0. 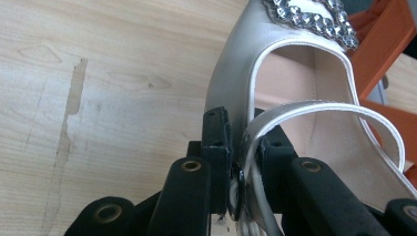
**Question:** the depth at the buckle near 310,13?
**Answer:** Approx. 15.6 cm

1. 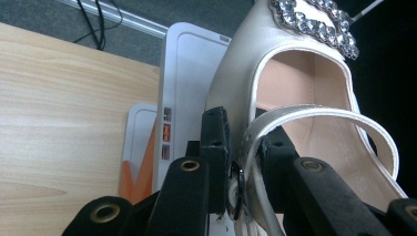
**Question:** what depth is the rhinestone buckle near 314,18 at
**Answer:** Approx. 16.1 cm

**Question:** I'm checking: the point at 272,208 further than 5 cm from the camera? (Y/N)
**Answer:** Y

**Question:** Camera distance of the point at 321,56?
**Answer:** Approx. 16.8 cm

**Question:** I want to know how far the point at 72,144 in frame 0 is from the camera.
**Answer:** Approx. 19.7 cm

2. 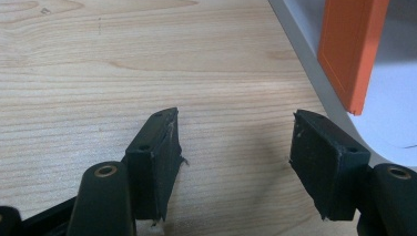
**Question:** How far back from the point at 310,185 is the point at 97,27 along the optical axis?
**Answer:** Approx. 6.1 cm

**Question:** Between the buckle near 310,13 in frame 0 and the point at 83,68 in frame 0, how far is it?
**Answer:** Approx. 19.2 cm

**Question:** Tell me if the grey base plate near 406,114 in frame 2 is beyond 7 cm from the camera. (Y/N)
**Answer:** Y

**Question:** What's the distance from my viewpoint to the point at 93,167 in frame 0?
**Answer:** Approx. 19.8 cm

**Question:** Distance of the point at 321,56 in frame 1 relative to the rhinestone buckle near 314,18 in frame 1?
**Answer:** Approx. 2.7 cm

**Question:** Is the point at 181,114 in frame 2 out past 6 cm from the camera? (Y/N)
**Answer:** Y

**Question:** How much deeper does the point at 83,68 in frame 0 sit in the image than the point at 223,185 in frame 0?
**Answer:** Approx. 13.9 cm

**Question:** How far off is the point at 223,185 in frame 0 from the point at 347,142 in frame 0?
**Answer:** Approx. 10.9 cm

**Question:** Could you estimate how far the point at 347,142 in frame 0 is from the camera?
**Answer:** Approx. 15.0 cm

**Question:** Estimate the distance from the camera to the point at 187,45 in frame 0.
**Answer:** Approx. 27.4 cm

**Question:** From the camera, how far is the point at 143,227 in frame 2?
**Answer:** Approx. 9.1 cm

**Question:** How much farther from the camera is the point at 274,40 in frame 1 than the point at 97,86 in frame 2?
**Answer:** 2.2 cm

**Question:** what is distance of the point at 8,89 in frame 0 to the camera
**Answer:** Approx. 19.0 cm

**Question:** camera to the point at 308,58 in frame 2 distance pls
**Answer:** Approx. 13.8 cm

